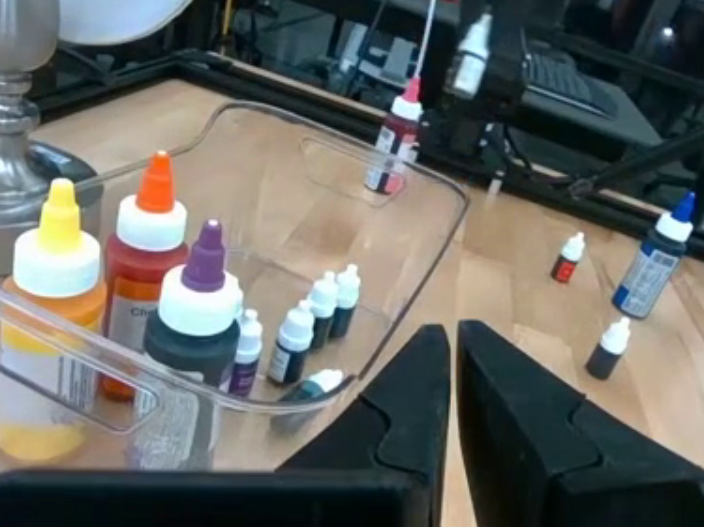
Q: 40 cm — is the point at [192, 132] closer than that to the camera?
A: no
